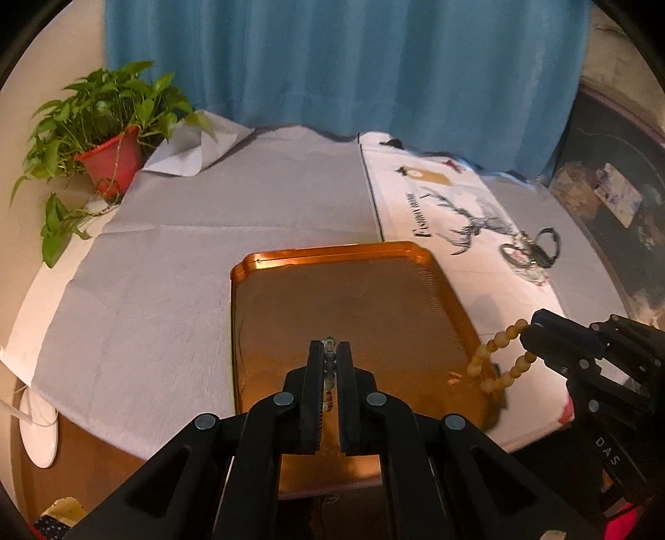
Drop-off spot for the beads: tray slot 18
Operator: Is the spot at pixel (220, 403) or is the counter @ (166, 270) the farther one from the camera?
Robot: The counter @ (166, 270).
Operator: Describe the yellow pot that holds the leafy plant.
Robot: The pot holding the leafy plant is red, not yellow.
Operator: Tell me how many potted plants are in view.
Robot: There is one potted plant in view.
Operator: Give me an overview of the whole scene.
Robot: A shiny metallic tray sits on a table with a grey covering, in front of a blue curtain. A leafy green plant stands at the left, and a cloth with dark printed artwork lies to the right. Black gripper parts reach in from the bottom and right, with strings of beads held at their tips.
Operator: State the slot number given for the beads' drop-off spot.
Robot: The beads' drop-off spot is tray slot 18.
